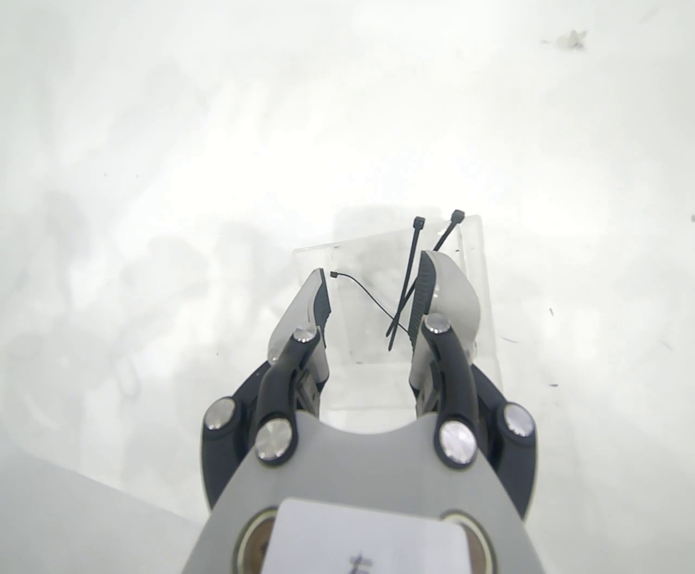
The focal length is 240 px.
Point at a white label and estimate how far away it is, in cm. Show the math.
Location: (315, 537)
Edge pixels: (271, 536), (465, 536)
Apparent size = 465 − 271 = 194 px
Physical size ≈ 3.4 cm
Depth = focal length × physical size ÷ apparent size = 240 × 3.4 ÷ 194 = 4.2 cm
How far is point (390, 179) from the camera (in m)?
0.149
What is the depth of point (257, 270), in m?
0.177
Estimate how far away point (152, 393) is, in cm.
21.4
